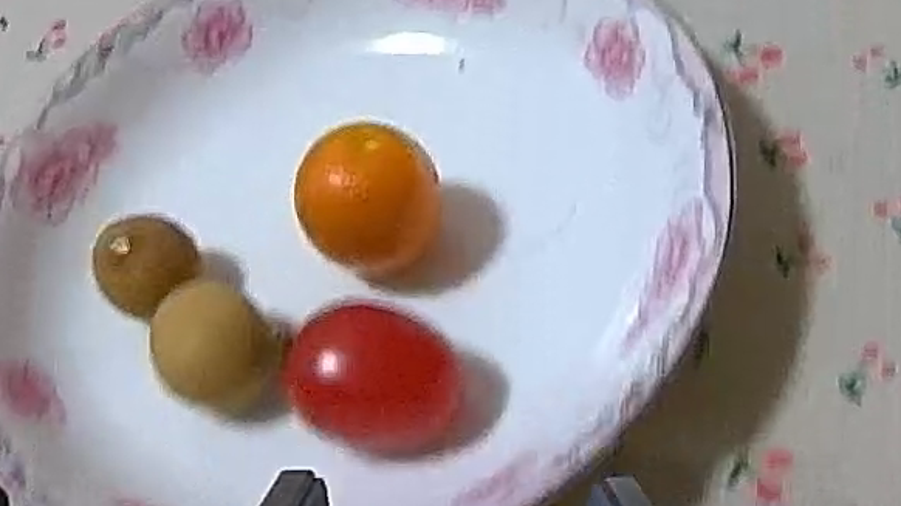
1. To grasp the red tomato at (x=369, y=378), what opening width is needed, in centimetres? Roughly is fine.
I'd estimate 4 centimetres.
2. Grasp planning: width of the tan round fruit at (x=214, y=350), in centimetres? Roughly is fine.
It measures about 3 centimetres.
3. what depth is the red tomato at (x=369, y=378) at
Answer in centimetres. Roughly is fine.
Depth: 23 centimetres.
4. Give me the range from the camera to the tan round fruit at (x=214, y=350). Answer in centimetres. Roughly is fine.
About 24 centimetres from the camera.
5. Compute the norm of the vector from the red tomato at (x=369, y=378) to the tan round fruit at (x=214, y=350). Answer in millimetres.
It's about 39 millimetres.
